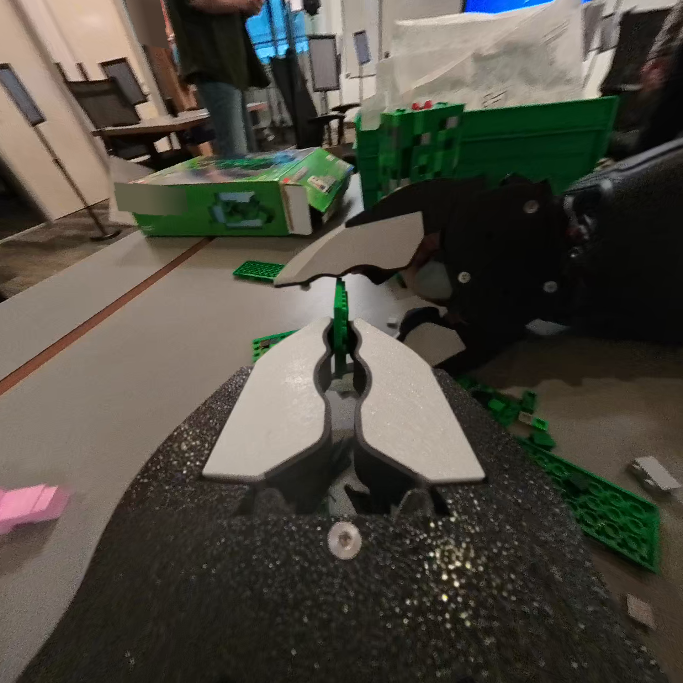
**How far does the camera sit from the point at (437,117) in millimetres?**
approximately 241 mm

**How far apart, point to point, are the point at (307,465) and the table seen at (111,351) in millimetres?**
approximately 290 mm

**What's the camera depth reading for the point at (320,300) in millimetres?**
approximately 303 mm

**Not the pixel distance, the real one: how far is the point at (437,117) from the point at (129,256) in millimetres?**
approximately 444 mm

